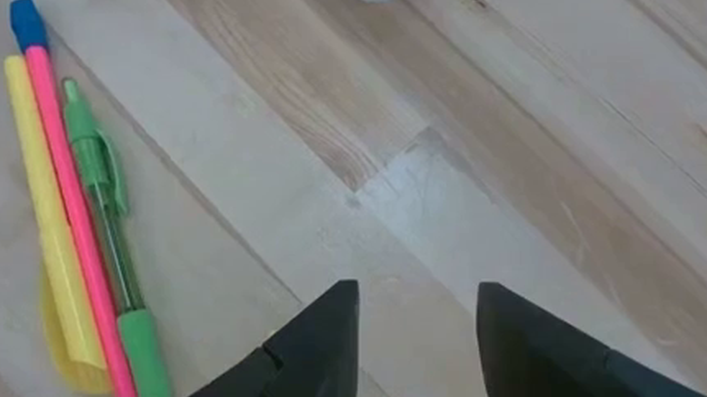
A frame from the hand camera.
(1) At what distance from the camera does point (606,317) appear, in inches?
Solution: 8.1 in
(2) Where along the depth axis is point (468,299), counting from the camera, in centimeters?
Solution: 20.6 cm
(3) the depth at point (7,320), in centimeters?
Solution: 19.7 cm
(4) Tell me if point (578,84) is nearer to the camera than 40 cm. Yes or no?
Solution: yes
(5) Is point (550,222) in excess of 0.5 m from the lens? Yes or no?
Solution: no
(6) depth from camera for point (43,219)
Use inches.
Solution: 7.9 in
